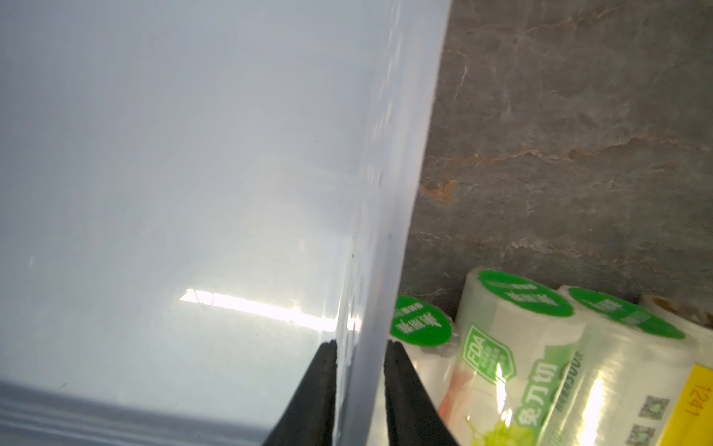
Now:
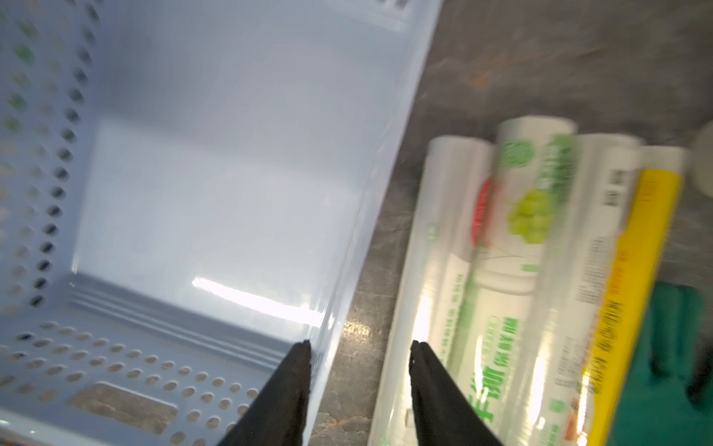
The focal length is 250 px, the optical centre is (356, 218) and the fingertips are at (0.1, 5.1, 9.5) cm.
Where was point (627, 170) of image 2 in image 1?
[668, 398]
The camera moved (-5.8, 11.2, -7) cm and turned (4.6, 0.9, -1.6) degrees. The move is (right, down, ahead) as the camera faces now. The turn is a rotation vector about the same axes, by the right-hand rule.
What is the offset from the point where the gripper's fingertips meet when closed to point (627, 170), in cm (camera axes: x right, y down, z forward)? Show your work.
Match in image 1: (668, 398)
Lens distortion: small
With the camera's turn undone = (668, 398) rotated by (-4.6, -0.9, 1.6) degrees = (672, 436)
Parallax in y = 436 − 170 = 266 px
Pixels from centre = 436 − 218 = 218 px
Depth = (focal length × move down − pixels from centre × move ahead) / parallax = (250 × 11.2 − 218 × (-7)) / 266 = (2800 − (-1526)) / 266 = 4326 / 266 = 16.3 cm
Right of the camera ≈ 17.7 cm
Down from the camera ≈ -2.9 cm
From the fingertips = (right, down, depth) − fingertips = (17.7, -2.9, 16.3) − (0.1, 5.1, 9.5) = (17.6, -8.0, 6.8) cm
Is that point where the fingertips would close? no
